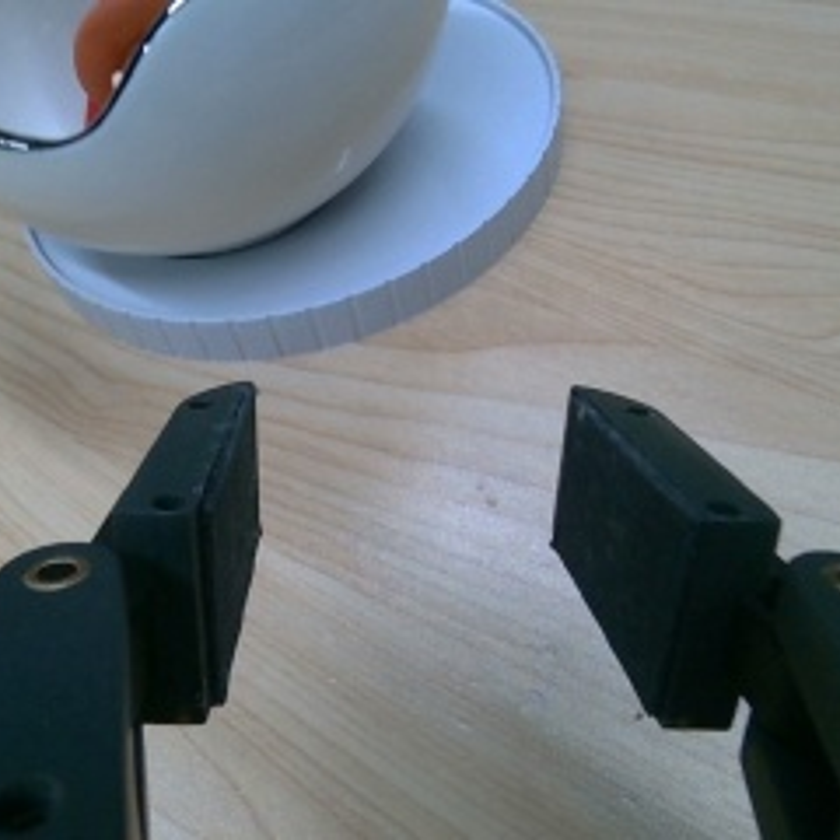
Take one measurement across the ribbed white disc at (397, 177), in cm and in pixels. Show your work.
Real size ≈ 14.2 cm
Endpoints: (114, 334), (559, 89)
Apparent size = √((559 − 114)² + (334 − 89)²) = 508 px
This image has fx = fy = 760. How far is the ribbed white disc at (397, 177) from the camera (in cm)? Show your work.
Depth = focal length × real size / apparent size = 760 × 14.2 / 508 = 21.2 cm
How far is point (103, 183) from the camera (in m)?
0.151
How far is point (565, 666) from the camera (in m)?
0.141
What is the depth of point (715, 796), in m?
0.125
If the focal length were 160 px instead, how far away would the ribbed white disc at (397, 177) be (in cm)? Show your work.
Depth = focal length × real size / apparent size = 160 × 14.2 / 508 = 4.5 cm
